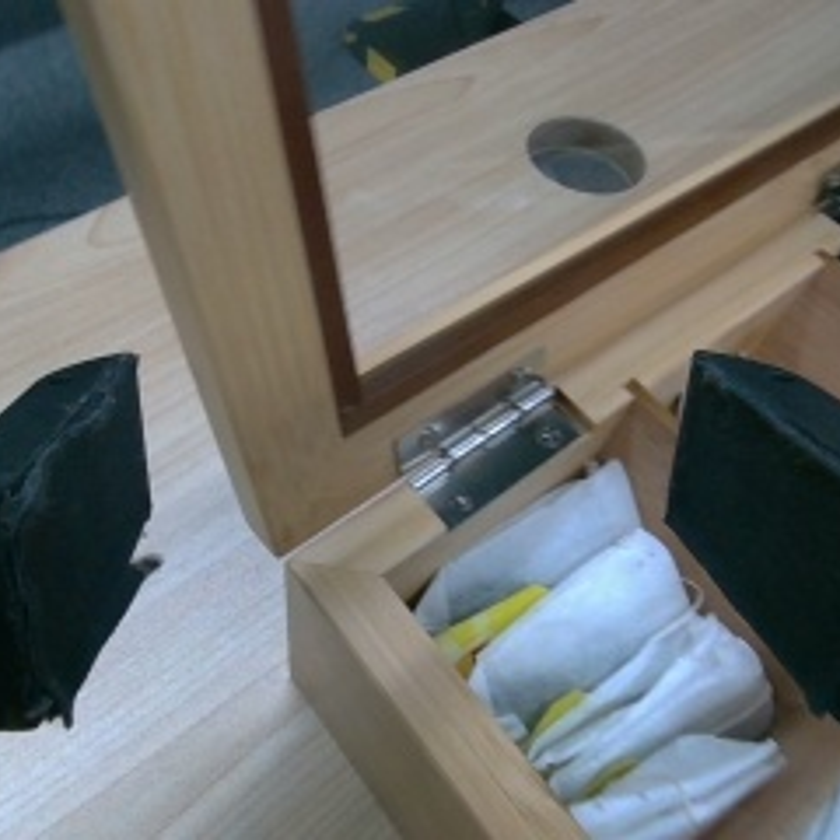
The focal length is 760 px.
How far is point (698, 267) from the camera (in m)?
0.171
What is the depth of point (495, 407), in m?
0.150
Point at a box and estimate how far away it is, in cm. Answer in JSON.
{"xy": [708, 113], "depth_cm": 33.9}
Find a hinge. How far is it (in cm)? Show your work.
Pixel: (477, 449)
Opposite edges: (460, 406), (513, 480)
Apparent size = sqrt((513 - 460)**2 + (480 - 406)**2) = 91 px
Physical size ~ 1.8 cm
Depth = focal length * physical size / apparent size = 760 * 1.8 / 91 = 15.0 cm
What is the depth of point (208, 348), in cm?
10.5
